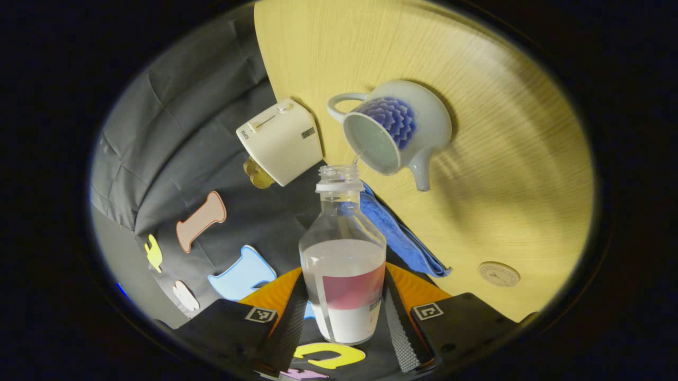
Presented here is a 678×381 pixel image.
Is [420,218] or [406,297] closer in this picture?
[406,297]

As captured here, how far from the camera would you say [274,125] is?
13.08 inches

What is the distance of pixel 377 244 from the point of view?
0.345 feet

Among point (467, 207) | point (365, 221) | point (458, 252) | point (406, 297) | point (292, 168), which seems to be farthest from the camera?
point (292, 168)

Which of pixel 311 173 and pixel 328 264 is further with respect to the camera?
pixel 311 173

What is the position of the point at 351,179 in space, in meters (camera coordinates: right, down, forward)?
(0.008, -0.011, 0.109)

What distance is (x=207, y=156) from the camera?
1.816 ft

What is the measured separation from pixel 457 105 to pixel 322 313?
8.81 inches

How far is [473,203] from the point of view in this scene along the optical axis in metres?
0.164

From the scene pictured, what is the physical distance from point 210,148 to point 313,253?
0.763 meters

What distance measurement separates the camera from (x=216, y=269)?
46.1 centimetres

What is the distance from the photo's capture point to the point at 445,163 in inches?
6.59

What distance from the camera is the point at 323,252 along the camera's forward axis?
97mm

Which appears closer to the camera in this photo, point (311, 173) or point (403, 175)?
point (403, 175)

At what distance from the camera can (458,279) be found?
33.7 centimetres

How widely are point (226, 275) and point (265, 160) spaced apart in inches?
19.43

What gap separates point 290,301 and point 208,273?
2.221ft

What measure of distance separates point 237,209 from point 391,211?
50.5 centimetres

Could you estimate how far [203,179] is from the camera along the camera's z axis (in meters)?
0.545

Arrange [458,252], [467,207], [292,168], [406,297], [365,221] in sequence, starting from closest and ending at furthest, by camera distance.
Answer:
[406,297], [365,221], [467,207], [458,252], [292,168]

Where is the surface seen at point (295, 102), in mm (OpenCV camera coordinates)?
(-106, -257, 348)

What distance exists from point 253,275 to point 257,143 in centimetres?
47.6

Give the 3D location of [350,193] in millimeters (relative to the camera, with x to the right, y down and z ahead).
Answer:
(7, -1, 107)
